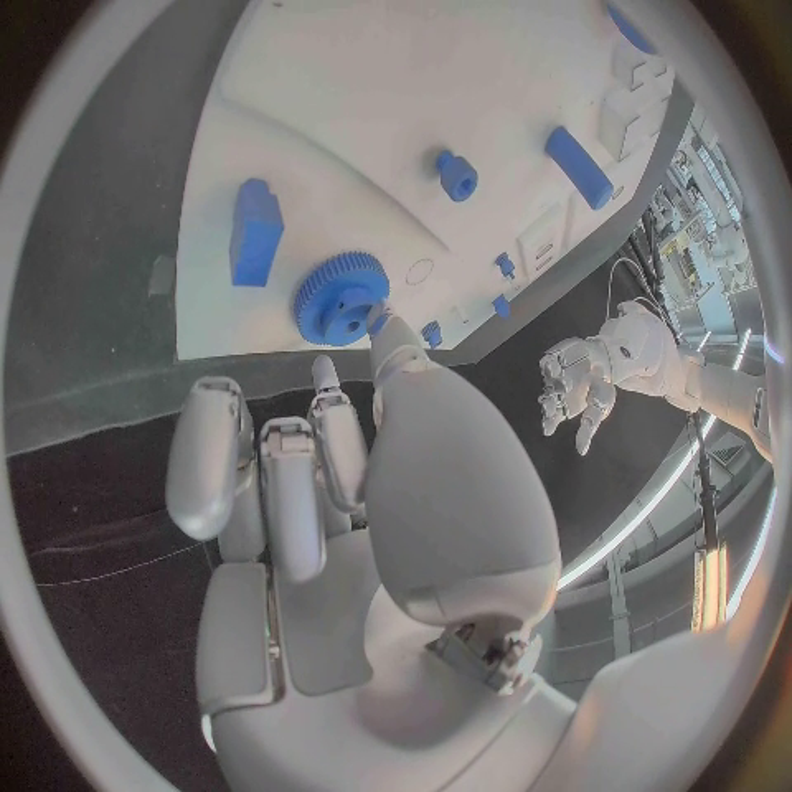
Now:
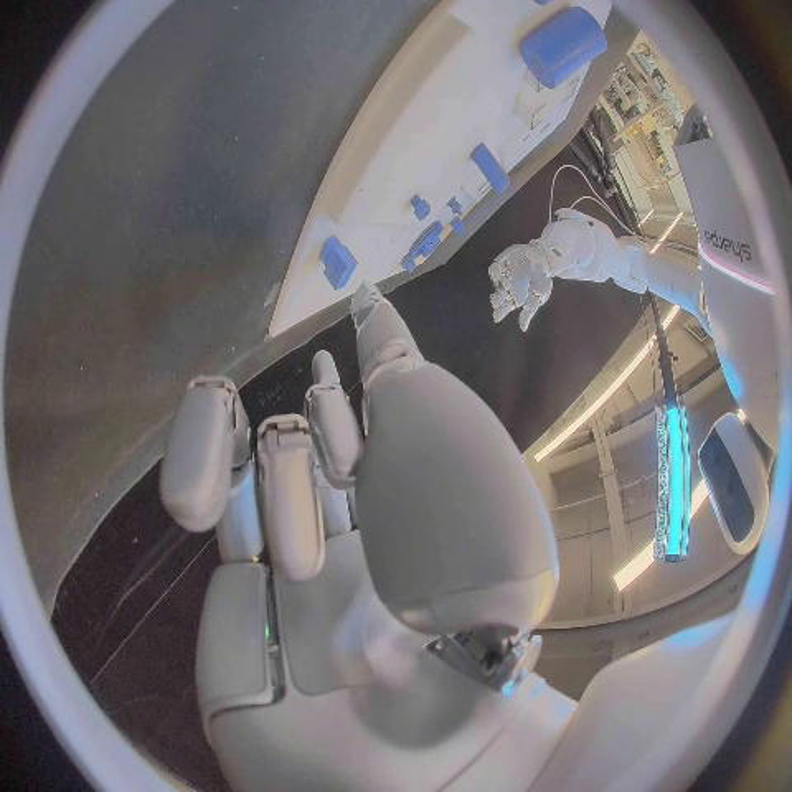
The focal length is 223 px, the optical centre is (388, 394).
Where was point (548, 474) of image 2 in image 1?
[553, 611]
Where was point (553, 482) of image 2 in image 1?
[557, 620]
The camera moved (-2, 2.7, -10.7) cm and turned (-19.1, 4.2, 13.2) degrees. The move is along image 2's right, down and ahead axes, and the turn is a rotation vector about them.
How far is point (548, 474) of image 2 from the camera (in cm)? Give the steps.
Same point in image 1: (553, 611)
Lens distortion: too large to triangulate
Estimated depth ≈ 227.3 cm
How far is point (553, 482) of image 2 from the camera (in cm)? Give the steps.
Same point in image 1: (557, 620)
Lens distortion: too large to triangulate
Estimated depth ≈ 228.2 cm
